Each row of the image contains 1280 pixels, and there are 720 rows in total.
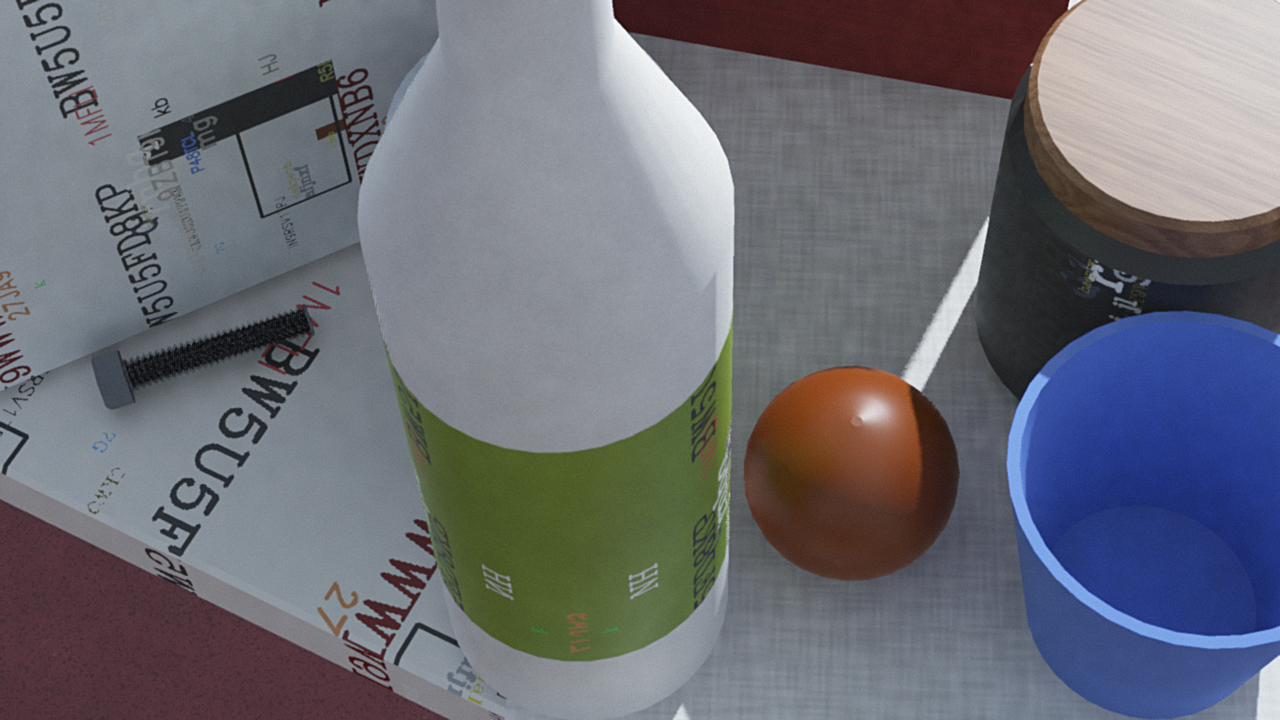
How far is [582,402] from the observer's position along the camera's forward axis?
45.9cm

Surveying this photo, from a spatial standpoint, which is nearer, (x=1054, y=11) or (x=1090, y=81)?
(x=1090, y=81)

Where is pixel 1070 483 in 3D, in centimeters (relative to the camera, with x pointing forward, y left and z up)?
(60.9, -11.4, -3.3)

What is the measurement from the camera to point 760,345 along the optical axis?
662 mm

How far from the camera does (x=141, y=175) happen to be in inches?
24.09

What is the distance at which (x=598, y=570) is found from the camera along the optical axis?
526 mm

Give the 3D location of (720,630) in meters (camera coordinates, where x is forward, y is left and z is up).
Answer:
(0.617, -0.022, -0.073)

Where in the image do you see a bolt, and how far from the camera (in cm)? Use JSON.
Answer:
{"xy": [171, 362], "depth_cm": 65.5}

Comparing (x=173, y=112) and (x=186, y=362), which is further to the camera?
(x=186, y=362)

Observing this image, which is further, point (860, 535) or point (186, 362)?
point (186, 362)

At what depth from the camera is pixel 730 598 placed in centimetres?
62.2

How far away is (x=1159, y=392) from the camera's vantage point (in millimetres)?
591

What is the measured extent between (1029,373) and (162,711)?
1.044 metres

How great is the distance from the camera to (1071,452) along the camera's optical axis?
23.54 inches

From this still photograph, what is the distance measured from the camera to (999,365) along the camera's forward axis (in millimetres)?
643

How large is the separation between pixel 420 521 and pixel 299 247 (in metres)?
0.092

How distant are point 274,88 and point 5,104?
73 millimetres

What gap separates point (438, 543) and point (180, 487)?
0.122 meters

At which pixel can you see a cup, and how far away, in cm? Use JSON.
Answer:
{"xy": [1152, 510], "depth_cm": 62.7}
